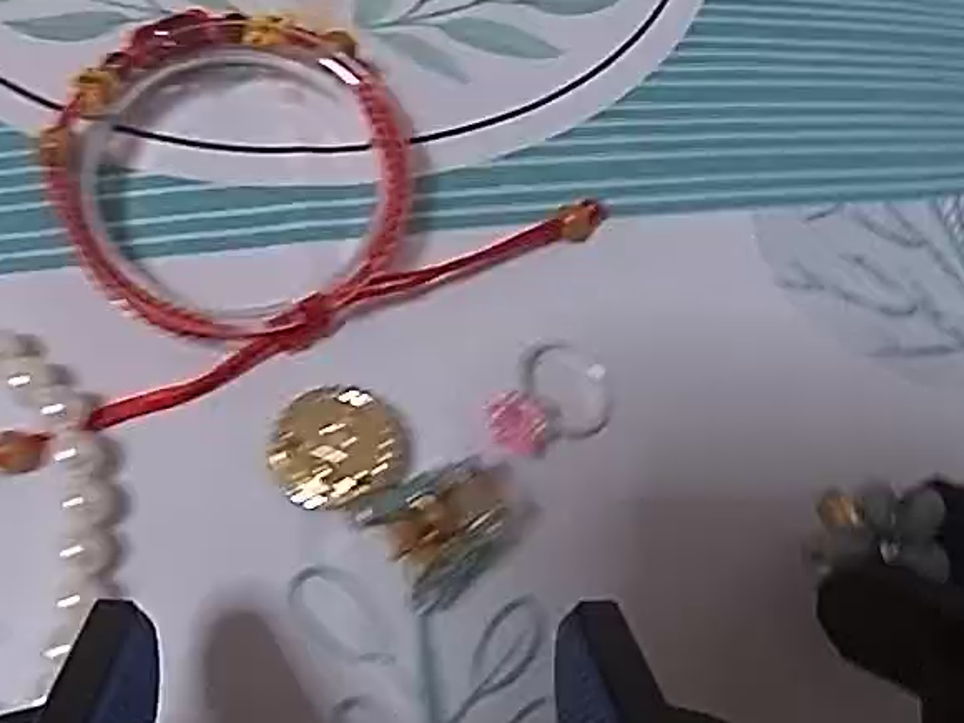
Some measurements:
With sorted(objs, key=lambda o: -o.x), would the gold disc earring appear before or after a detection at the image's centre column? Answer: After.
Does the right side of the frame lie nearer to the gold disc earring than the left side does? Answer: No.
